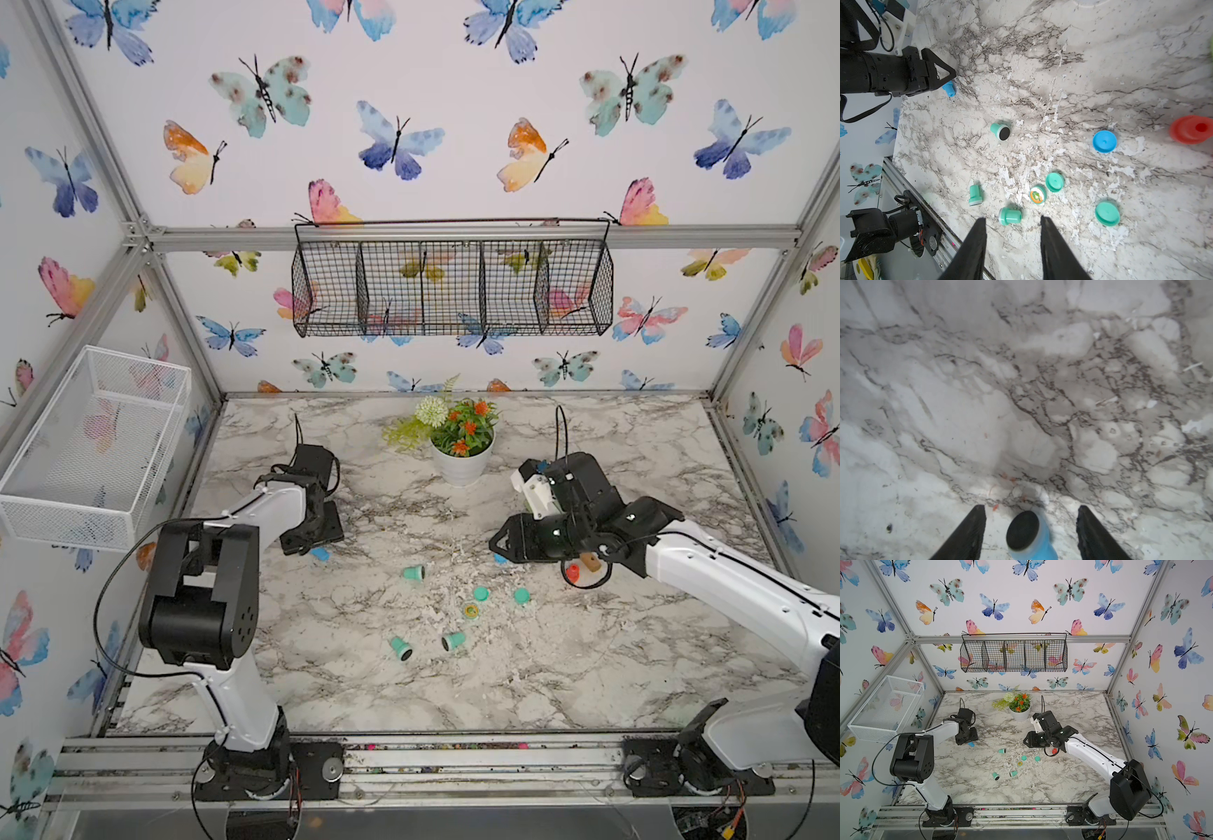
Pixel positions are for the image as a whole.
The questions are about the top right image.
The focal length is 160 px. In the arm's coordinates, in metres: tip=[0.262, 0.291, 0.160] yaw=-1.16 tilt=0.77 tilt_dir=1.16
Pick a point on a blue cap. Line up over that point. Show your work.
Blue cap: pixel (1104, 141)
Where the gripper would land: (1070, 183)
Gap right in the image ≈ 0.043 m
Gap up in the image ≈ 0.054 m
Image right, in the arm's axes = (cos(yaw), sin(yaw)) = (cos(-1.16), sin(-1.16)) = (0.399, -0.917)
Image up, in the arm's axes = (-sin(yaw), cos(yaw)) = (0.917, 0.399)
Move = gap right · image right + gap up · image up = 0.043 · (0.399, -0.917) + 0.054 · (0.917, 0.399) = (0.067, -0.018) m
New position = tip + move = (0.262, 0.291) + (0.067, -0.018) = (0.329, 0.273) m
Length of the move = √(0.067² + (-0.018)²) = 0.069 m
Lined up before moving (within 0.02 m)? 0.069 ≥ 0.02, so no
